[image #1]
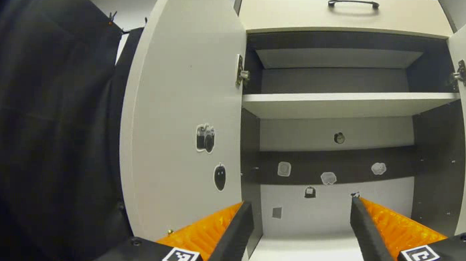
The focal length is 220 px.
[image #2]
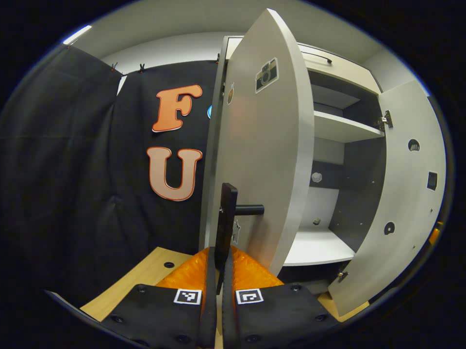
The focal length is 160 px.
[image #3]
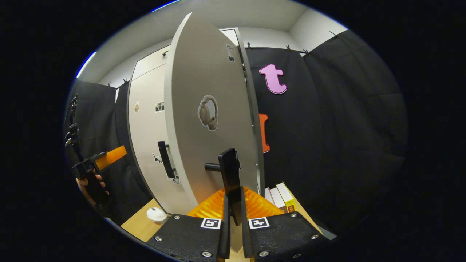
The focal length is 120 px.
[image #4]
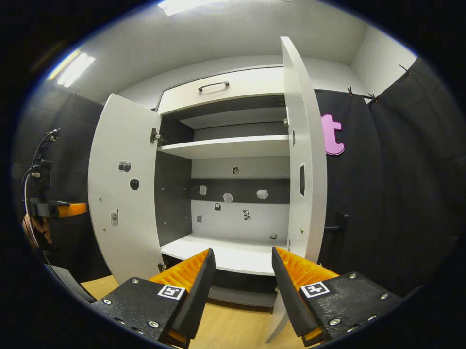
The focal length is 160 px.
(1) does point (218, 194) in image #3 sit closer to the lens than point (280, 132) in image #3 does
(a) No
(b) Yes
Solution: (b) Yes
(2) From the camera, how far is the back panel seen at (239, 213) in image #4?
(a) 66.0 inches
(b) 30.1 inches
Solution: (b) 30.1 inches
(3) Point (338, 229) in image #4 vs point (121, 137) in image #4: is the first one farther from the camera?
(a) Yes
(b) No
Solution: (a) Yes
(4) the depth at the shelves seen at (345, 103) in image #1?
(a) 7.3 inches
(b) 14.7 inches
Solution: (b) 14.7 inches
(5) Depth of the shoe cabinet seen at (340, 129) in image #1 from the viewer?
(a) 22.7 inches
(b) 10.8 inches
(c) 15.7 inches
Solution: (a) 22.7 inches
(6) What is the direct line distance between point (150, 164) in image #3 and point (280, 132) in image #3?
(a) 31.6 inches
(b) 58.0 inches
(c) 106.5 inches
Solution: (a) 31.6 inches
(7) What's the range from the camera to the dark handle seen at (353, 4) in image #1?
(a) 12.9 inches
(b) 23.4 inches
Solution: (a) 12.9 inches
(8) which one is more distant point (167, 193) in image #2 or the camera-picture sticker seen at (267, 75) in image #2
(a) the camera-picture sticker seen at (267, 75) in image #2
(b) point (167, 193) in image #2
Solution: (b) point (167, 193) in image #2
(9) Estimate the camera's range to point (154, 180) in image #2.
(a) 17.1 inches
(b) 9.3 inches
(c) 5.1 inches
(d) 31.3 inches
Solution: (d) 31.3 inches
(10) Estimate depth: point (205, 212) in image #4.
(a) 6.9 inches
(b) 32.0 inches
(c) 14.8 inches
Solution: (b) 32.0 inches
